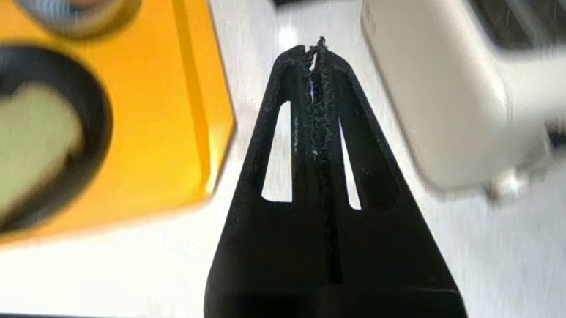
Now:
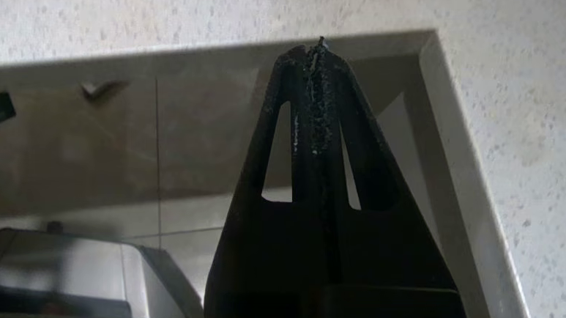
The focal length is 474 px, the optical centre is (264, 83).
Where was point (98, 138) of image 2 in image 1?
hidden
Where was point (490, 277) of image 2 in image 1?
out of view
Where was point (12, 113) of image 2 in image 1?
out of view
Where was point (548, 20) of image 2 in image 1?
[466, 270]
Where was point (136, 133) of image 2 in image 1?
hidden
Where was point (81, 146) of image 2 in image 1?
hidden
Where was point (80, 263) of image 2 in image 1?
out of view
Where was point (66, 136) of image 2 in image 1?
hidden
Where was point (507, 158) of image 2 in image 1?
out of view
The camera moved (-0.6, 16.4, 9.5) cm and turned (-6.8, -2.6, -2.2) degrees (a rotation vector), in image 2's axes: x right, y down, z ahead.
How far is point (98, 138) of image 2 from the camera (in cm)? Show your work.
Match in image 1: hidden, so can't triangulate
Depth ≈ 114.1 cm
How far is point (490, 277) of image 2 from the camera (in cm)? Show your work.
Match in image 1: out of view, so can't triangulate
Depth ≈ 27.4 cm
